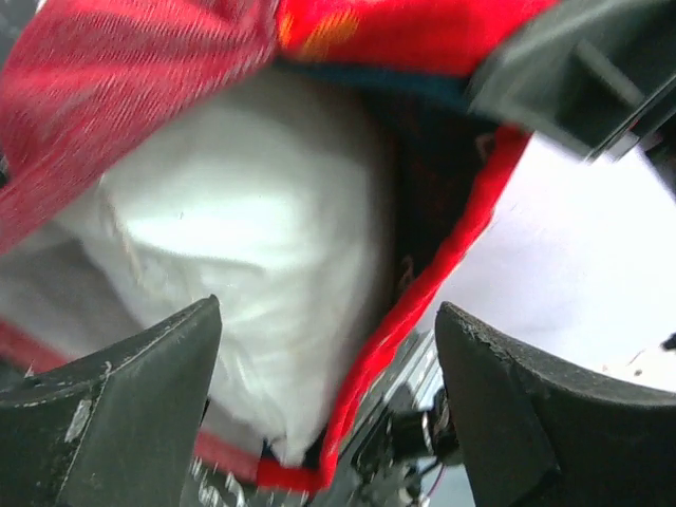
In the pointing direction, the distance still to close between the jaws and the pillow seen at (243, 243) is 4.7 centimeters.
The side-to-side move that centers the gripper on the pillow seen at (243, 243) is 3.9 centimeters to the left.
